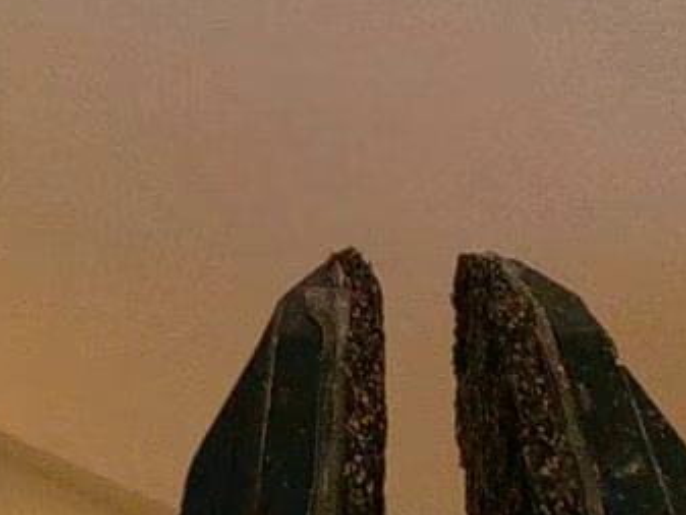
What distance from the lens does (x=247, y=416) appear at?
0.079 meters

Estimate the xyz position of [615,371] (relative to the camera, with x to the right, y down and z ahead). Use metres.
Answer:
(0.027, 0.011, 0.084)

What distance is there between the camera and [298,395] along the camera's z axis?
79 mm

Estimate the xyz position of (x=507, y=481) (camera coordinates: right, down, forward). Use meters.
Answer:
(0.016, 0.022, 0.082)

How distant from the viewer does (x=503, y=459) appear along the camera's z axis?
0.276 feet

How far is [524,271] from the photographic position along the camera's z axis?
0.316ft

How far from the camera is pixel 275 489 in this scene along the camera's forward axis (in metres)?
0.072

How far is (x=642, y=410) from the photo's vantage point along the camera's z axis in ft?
0.267

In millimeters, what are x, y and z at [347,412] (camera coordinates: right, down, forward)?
(0, 14, 78)

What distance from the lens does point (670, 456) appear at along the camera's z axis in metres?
0.078

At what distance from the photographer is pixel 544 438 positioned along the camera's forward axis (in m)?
0.077

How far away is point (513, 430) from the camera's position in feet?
0.270
